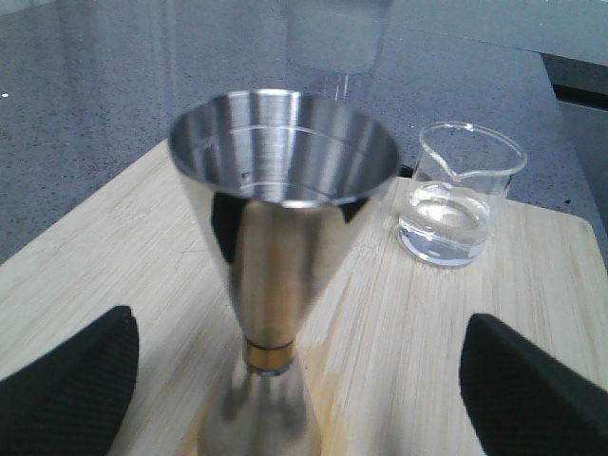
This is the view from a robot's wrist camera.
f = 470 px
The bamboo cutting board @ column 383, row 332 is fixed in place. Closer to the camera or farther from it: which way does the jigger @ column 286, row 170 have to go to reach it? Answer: Farther
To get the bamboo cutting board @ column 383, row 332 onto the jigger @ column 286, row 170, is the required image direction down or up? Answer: Up
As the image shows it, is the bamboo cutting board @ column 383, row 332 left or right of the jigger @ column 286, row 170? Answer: Right
